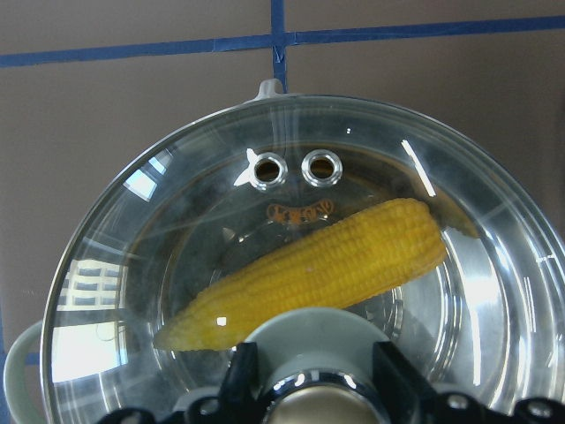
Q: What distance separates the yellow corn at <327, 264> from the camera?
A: The image puts the yellow corn at <327, 264> at a depth of 22.6 cm.
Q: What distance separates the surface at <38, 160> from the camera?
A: The image puts the surface at <38, 160> at a depth of 32.0 cm.
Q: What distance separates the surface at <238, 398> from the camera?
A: The image puts the surface at <238, 398> at a depth of 11.5 cm.
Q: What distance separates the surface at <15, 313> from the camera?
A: The image puts the surface at <15, 313> at a depth of 32.5 cm.
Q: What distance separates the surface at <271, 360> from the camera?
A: The image puts the surface at <271, 360> at a depth of 14.6 cm.
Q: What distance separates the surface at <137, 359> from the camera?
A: The image puts the surface at <137, 359> at a depth of 22.0 cm.
